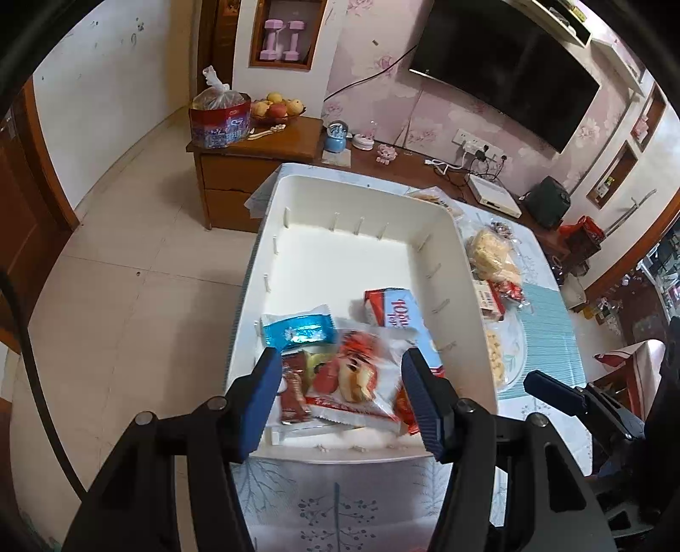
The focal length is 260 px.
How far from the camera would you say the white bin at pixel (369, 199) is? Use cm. Roughly 34.5 cm from the viewpoint.
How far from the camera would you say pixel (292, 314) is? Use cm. Roughly 30.5 cm from the viewpoint.
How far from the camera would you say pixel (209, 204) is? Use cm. Roughly 102.2 cm from the viewpoint.
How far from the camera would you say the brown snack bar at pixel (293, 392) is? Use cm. Roughly 22.8 cm from the viewpoint.
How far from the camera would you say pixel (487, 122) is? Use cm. Roughly 104.4 cm from the viewpoint.
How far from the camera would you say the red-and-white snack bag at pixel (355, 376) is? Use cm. Roughly 21.4 cm from the viewpoint.
